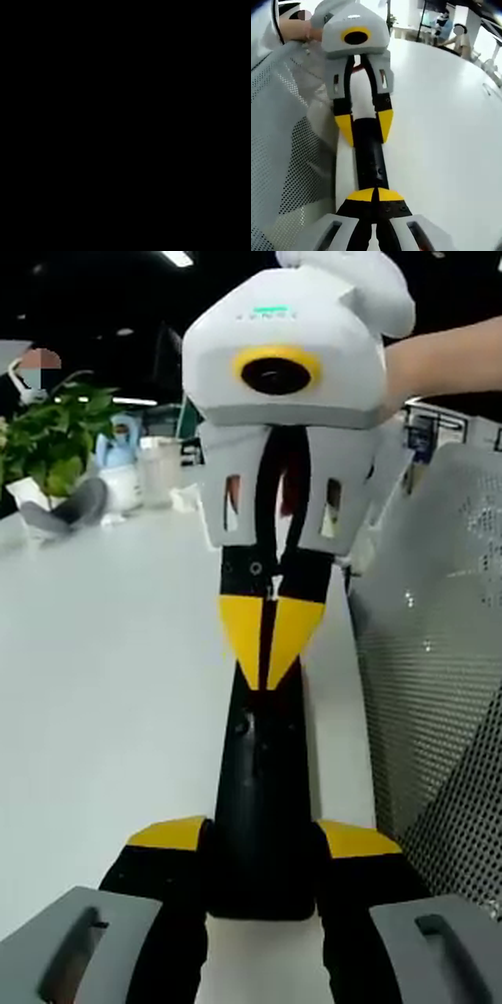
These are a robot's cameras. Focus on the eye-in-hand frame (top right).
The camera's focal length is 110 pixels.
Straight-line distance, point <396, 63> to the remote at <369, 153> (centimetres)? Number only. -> 30.5
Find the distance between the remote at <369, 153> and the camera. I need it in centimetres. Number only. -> 13.7
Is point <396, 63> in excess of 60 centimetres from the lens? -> Nope
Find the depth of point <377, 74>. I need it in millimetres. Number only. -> 131
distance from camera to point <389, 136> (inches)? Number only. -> 6.7
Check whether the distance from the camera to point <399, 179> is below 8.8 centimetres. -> Nope
